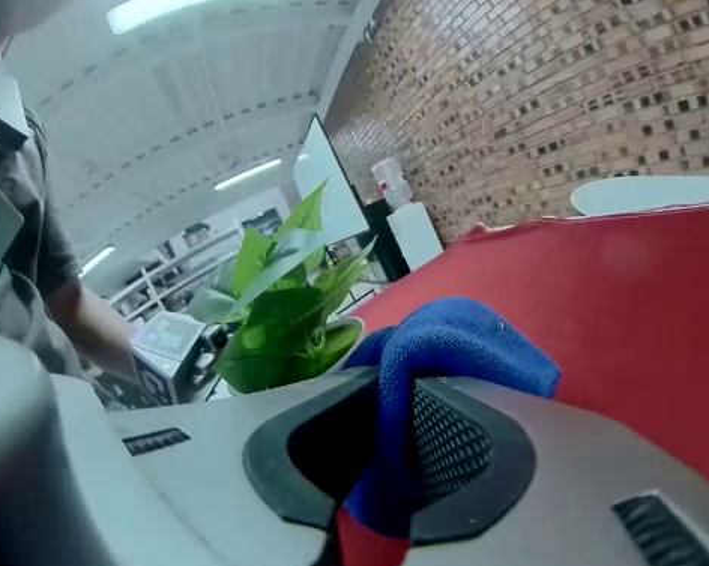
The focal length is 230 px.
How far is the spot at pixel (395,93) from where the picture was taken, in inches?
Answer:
64.9 inches
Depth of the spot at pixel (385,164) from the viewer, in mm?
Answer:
2001 millimeters
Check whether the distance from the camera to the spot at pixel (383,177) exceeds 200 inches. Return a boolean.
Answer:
false
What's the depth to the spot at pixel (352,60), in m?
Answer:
1.843 meters
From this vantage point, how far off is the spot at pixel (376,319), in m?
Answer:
0.425 meters
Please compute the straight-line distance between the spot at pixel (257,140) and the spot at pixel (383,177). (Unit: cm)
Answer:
331.5 centimeters
